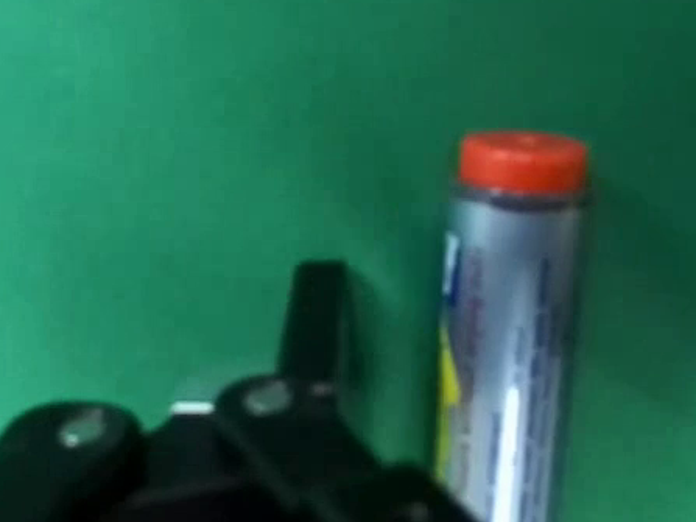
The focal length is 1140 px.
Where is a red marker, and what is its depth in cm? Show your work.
Location: (513, 348)
Endpoints: (443, 345), (572, 356)
Span in pixels = √((572 - 443)² + (356 - 345)²) = 129 px
Real span ≈ 1.8 cm
Distance from the camera = focal length × real span / span in pixels = 1140 × 1.8 / 129 = 15.9 cm
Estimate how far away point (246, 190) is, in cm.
16.1
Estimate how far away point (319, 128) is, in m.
0.16
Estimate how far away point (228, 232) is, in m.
0.16
